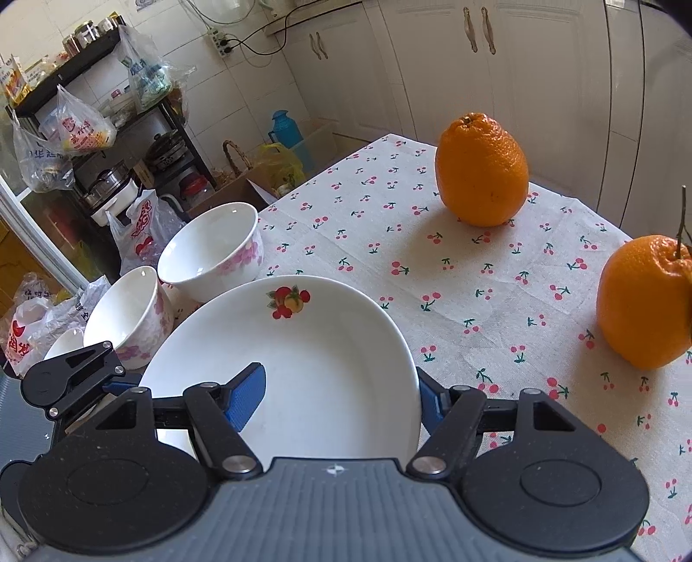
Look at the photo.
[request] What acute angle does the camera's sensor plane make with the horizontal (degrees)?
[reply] 44
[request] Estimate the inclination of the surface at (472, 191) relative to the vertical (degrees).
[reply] 9
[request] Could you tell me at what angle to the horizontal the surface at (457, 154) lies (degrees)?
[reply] 67
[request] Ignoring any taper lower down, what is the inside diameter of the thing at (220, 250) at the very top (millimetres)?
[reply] 102
